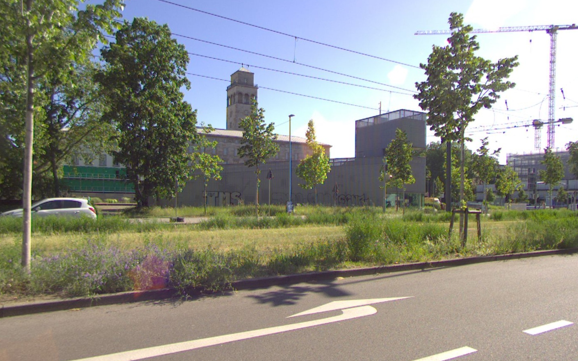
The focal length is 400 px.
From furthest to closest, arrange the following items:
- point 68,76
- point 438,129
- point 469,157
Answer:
point 469,157 → point 438,129 → point 68,76

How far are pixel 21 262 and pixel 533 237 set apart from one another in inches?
537

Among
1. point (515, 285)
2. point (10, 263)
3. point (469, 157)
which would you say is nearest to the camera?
point (10, 263)

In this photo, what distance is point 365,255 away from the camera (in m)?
8.67

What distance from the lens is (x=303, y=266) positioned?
7.11 meters

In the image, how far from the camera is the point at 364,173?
53.0 metres

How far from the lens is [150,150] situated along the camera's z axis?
3122cm

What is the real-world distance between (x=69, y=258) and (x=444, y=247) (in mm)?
8253

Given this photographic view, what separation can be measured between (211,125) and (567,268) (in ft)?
94.9

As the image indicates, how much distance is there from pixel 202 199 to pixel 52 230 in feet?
96.1

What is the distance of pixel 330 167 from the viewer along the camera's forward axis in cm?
5026

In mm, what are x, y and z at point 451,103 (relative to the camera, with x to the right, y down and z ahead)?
(4091, -1877, 10735)

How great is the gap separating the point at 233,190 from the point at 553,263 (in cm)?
3610

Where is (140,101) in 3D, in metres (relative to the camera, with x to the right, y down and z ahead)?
(-10.89, -5.59, 28.99)

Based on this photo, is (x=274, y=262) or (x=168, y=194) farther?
(x=168, y=194)

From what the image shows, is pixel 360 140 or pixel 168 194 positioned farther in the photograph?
pixel 360 140

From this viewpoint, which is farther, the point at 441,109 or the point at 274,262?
the point at 441,109

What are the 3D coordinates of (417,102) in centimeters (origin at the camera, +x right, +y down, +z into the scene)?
(350, -204, 1150)

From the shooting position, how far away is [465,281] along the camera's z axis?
7.00 meters

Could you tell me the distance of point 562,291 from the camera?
650cm

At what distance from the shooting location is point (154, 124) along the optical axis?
35.6 metres

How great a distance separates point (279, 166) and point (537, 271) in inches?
1531

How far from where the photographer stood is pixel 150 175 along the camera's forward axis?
32.6 metres
